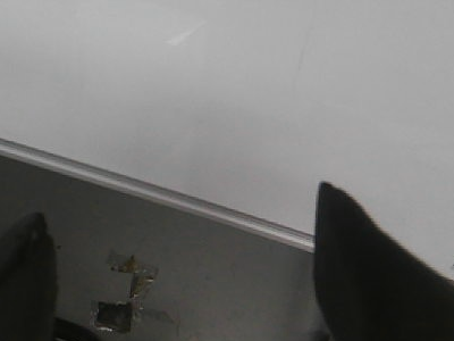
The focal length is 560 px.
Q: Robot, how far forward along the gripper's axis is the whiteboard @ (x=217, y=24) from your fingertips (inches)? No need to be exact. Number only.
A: 9
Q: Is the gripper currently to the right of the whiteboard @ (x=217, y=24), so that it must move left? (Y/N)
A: N.
